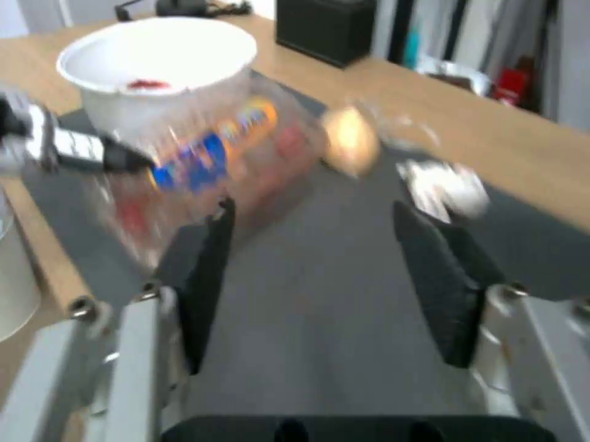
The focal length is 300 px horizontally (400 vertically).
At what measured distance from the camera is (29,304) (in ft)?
3.459

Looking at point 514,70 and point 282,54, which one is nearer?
point 282,54

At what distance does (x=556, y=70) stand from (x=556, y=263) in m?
2.469

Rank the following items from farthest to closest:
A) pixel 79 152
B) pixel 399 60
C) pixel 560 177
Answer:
1. pixel 399 60
2. pixel 560 177
3. pixel 79 152

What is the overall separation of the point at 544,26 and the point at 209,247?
2.656 metres

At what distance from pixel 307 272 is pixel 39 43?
0.800m

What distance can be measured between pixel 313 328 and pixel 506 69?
2407 millimetres

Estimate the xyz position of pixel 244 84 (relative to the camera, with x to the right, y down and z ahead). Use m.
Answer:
(-0.064, -0.125, 0.362)

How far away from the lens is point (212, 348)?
0.236 m

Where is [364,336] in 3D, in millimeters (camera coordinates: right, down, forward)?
(55, 71, 245)

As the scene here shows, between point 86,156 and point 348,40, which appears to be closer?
point 86,156

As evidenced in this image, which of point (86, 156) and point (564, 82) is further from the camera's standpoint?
point (564, 82)

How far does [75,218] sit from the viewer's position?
1.071ft

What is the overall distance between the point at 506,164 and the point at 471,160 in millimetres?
47

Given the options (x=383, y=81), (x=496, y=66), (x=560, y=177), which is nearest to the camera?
(x=560, y=177)

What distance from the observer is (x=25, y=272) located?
1007mm

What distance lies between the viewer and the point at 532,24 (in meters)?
2.016

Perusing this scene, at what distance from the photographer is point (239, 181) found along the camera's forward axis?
0.259 meters

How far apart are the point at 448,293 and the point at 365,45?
65.3 cm

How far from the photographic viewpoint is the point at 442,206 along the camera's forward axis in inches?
12.63

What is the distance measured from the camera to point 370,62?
661 mm

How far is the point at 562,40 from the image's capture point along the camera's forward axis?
2.037 metres

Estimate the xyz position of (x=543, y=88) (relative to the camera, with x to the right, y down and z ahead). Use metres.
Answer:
(1.758, -0.712, 2.114)
